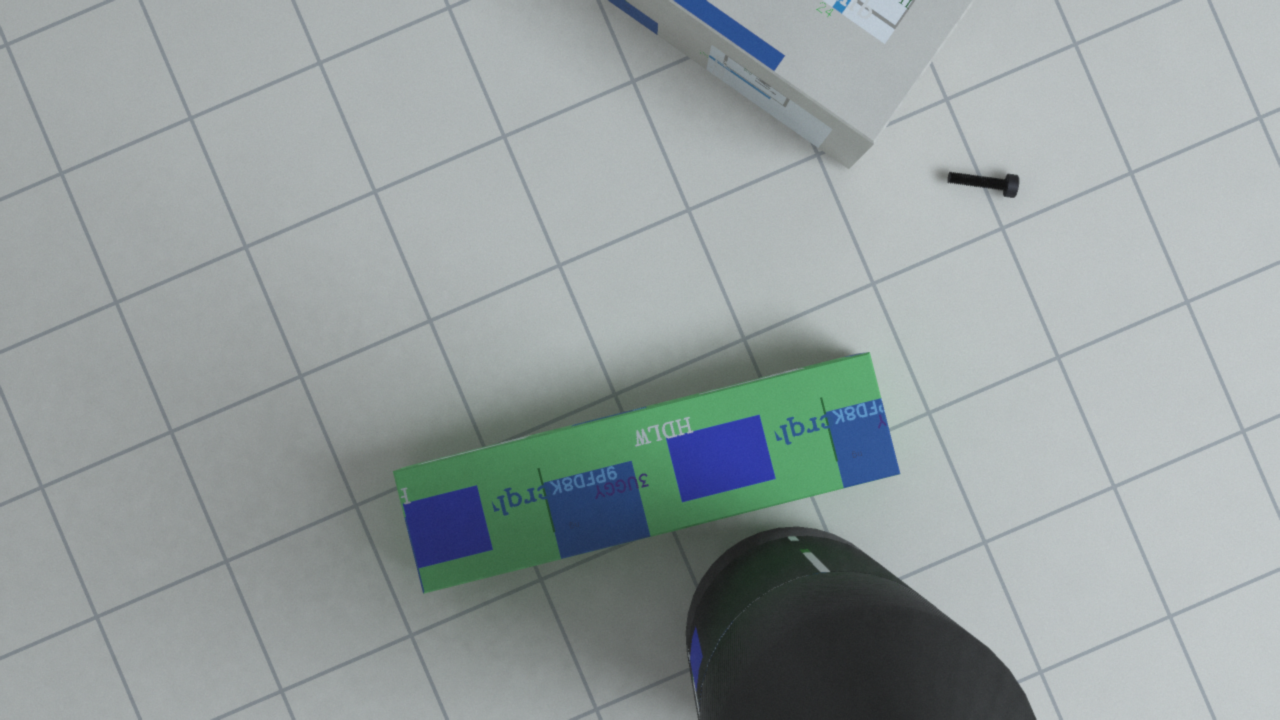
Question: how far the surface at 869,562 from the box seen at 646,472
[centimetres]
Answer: Roughly 10.5 centimetres in a straight line.

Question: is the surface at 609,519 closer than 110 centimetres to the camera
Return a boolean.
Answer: True

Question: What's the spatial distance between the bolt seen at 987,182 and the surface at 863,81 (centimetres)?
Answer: Looks like 9.2 centimetres.

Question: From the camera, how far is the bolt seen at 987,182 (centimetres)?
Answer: Around 65.7 centimetres.

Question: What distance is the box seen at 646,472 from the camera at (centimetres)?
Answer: 62.5 centimetres, roughly.

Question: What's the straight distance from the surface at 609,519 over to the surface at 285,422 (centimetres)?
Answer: Straight line: 14.2 centimetres.

